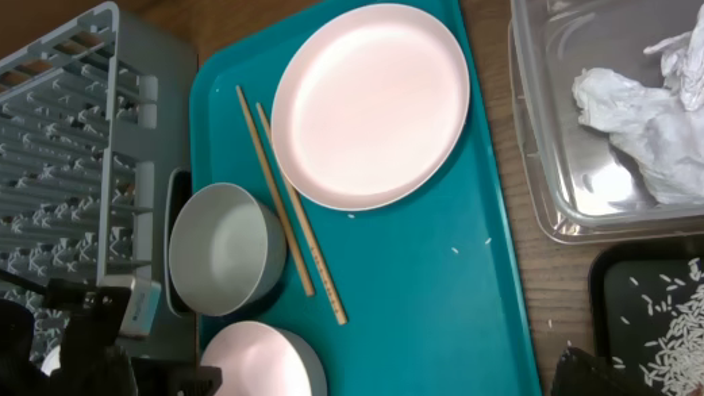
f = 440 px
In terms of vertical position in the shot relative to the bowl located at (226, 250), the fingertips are further down.
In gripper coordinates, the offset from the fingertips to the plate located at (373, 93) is 2.8 centimetres to the right, 0.1 centimetres up and 33.1 centimetres forward.
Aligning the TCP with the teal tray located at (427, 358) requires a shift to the right.
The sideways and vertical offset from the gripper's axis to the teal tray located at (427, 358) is 6.6 centimetres to the right and 17.6 centimetres down.
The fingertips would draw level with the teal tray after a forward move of 19.0 centimetres.
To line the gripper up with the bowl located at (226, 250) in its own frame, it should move 11.9 centimetres to the left and 15.4 centimetres down.
